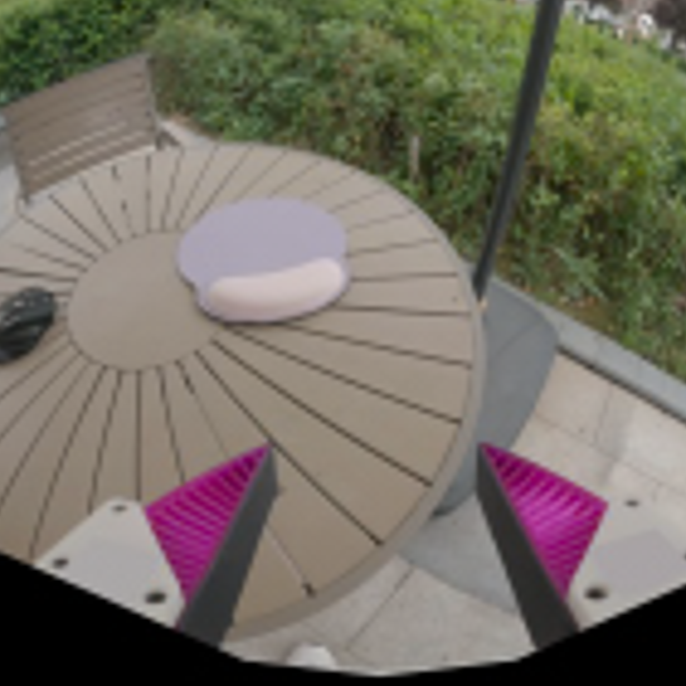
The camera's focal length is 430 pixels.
Question: camera to the hedge at (566, 114) longer than camera to the small black computer mouse at (21, 323)?
Answer: yes

Question: the spot at (464, 561) or the spot at (279, 133) nearer to camera
Reply in plain English.
Answer: It looks like the spot at (464, 561) is nearer.

Question: Find how much deeper the spot at (391, 31) is than the spot at (31, 167) in this image. (Unit: millimetres) Reply in plain English.
Answer: Just about 680 mm.

Question: Estimate the distance between the camera and the spot at (634, 542). (Unit: millimetres) Reply in plain English.
Answer: It's about 77 mm away.

Question: Find the depth of the spot at (124, 41). (Unit: millimetres) Reply in plain English.
Answer: Its depth is about 2494 mm.

Question: The spot at (557, 571) — depth, in millimetres? Reply in plain English.
Answer: It's 78 mm away.

Question: How far is it from the hedge at (566, 114) over to the small black computer mouse at (21, 323), in millimetres? Reply in plain English.
Answer: I'd say 1622 mm.

